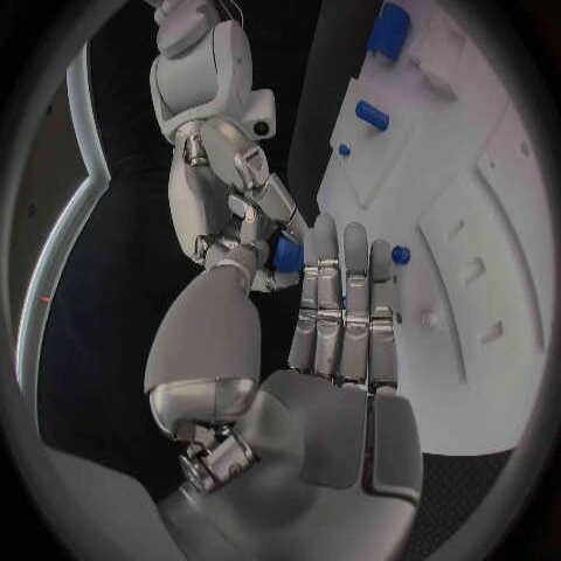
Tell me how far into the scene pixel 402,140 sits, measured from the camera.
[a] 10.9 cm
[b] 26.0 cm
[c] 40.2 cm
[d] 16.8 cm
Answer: a
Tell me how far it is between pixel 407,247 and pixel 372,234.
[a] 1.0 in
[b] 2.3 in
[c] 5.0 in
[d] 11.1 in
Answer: b
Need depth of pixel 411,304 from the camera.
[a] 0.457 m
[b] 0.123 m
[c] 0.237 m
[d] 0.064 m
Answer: b
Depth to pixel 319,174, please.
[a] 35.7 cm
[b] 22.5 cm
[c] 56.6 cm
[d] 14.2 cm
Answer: a
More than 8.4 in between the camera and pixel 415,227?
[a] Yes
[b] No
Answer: b
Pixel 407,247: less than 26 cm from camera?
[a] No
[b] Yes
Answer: b
